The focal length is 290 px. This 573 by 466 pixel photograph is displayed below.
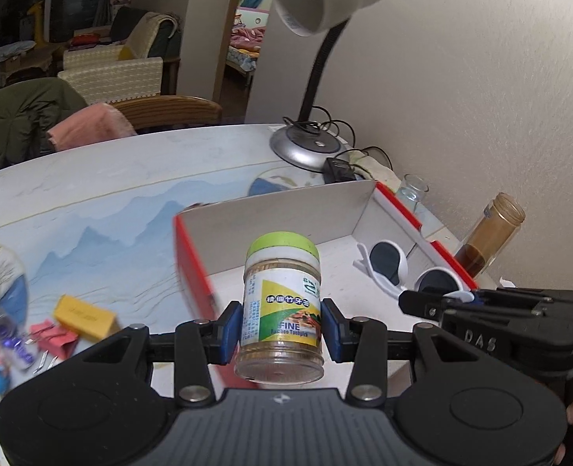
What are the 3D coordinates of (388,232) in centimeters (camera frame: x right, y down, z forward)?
(14.6, -0.1, 40.4)

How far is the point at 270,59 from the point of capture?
0.975 m

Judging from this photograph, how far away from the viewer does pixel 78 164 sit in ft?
1.433

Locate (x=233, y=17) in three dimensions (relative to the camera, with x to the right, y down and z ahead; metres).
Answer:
(-0.371, -1.546, 1.674)

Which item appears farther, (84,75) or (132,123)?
(84,75)

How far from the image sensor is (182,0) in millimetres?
1462

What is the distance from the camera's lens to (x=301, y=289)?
0.139 meters

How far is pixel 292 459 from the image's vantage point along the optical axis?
41mm

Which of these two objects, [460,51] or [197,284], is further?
[460,51]

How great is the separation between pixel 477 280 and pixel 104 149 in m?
0.773

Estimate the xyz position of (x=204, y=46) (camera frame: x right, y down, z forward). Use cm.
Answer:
(-57.1, -132.8, 172.5)

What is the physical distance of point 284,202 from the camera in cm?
33.5

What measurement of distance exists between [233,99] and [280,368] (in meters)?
3.030

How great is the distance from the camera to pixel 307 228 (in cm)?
39.4

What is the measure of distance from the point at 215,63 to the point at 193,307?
2126 mm

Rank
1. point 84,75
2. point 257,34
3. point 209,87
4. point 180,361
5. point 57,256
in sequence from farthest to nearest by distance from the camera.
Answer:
point 257,34
point 209,87
point 84,75
point 57,256
point 180,361

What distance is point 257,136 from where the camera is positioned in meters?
0.646

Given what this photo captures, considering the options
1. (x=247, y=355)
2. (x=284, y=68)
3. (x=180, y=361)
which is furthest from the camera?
(x=284, y=68)

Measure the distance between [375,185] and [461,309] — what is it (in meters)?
0.284

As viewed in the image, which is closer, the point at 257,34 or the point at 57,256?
the point at 57,256

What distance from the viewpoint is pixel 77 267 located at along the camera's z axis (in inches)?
11.97

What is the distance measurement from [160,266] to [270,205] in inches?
6.27

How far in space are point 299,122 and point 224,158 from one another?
21.0cm
